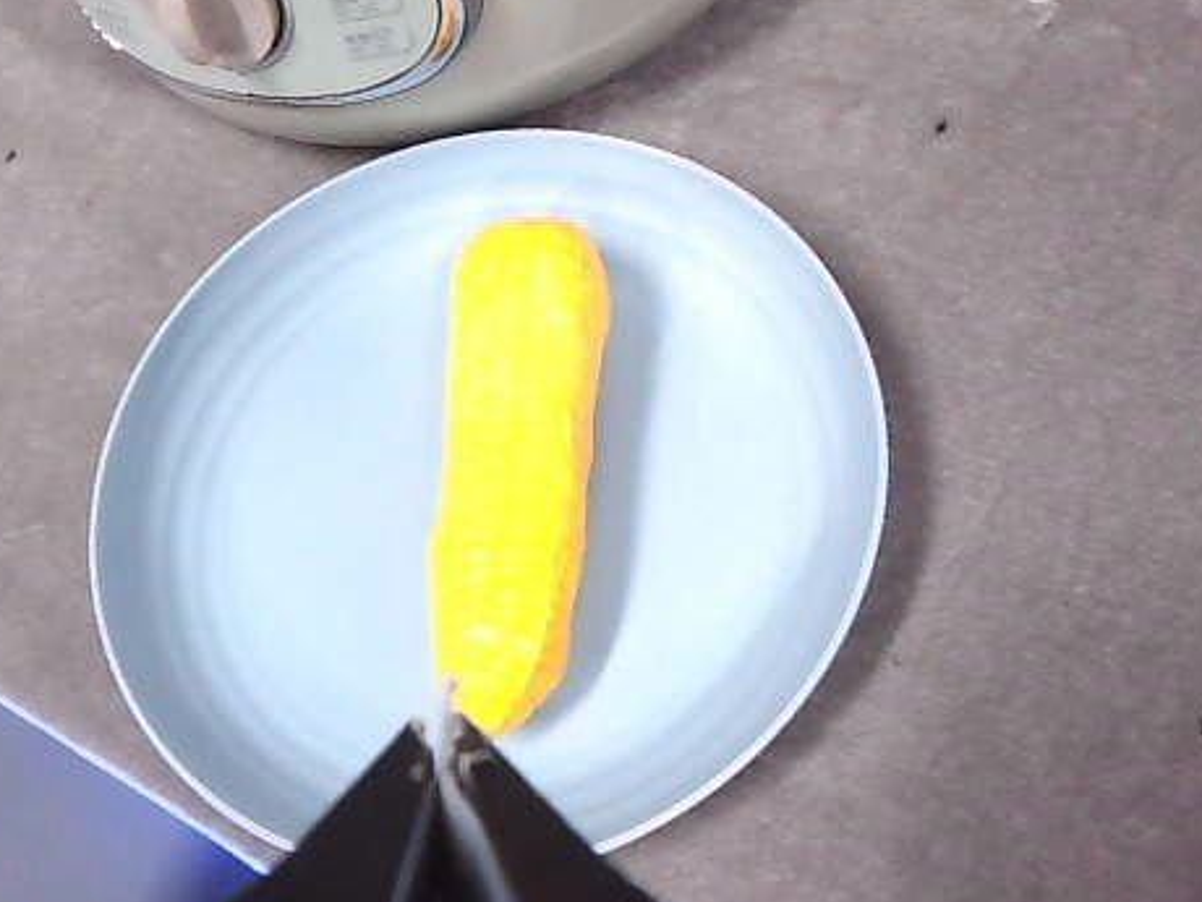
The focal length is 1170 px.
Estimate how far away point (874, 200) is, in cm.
31.5
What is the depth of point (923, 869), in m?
0.251
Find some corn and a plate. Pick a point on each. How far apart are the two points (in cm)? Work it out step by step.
Corn: pixel (521, 466), depth ~ 27.3 cm
Plate: pixel (236, 500), depth ~ 32.6 cm
Gap in the image plane ~ 7.6 cm
Depth gap = 32.6 - 27.3 = 5.3 cm
Straight-line distance = sqrt(gap in the image plane**2 + depth gap**2) = sqrt(7.6**2 + 5.3**2) = 9.3 cm
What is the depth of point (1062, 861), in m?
0.244
